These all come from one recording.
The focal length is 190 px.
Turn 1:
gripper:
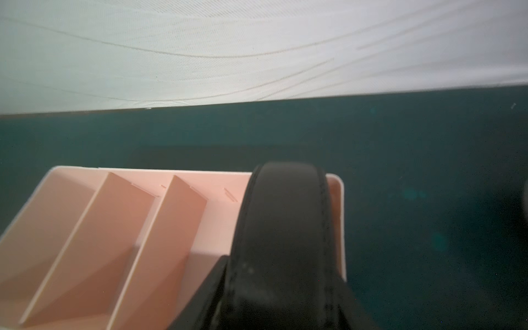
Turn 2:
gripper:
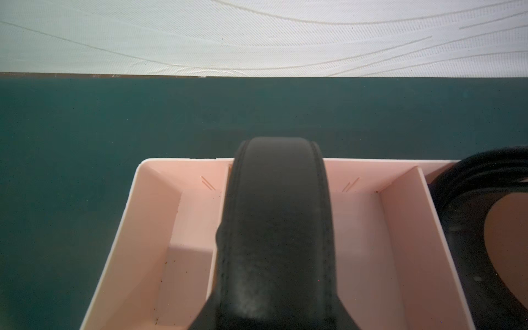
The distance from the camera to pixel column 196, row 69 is 29.7 centimeters.
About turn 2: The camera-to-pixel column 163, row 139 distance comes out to 25.1 centimeters.
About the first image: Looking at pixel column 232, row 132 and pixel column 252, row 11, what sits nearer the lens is pixel column 252, row 11.
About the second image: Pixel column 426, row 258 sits 13.6 centimeters from the camera.
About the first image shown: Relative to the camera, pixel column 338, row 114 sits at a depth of 25.8 centimeters.
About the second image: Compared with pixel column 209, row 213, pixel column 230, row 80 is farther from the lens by 9.6 centimeters.
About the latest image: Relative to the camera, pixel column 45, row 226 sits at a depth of 21.0 centimeters.
